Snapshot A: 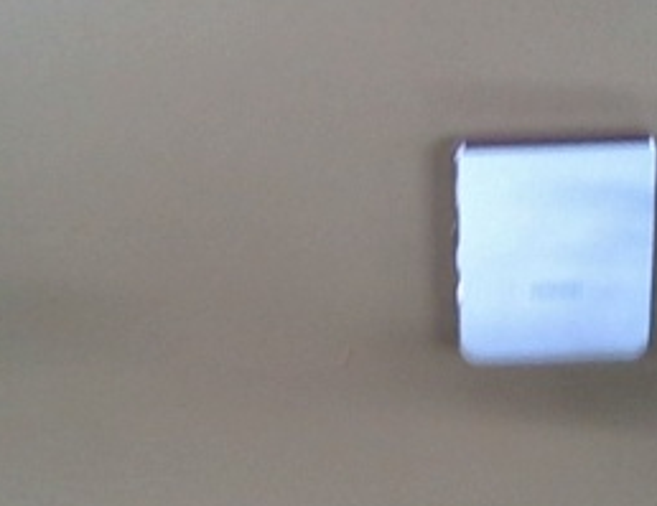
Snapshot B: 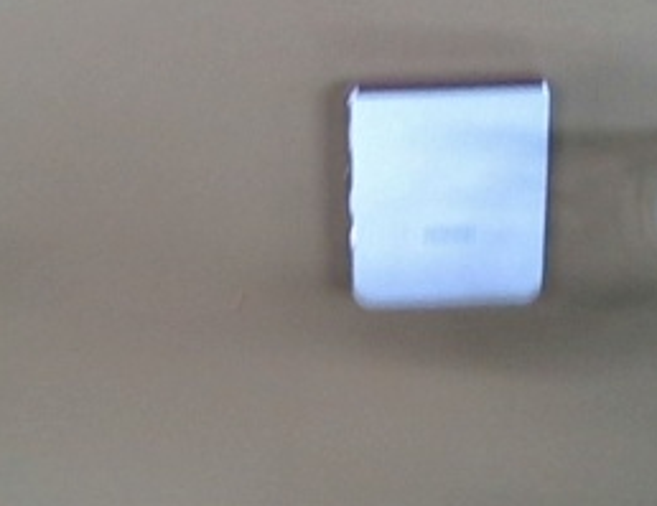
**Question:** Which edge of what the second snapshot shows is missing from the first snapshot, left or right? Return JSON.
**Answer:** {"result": "right"}

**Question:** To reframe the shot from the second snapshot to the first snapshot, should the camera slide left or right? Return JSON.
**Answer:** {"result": "left"}

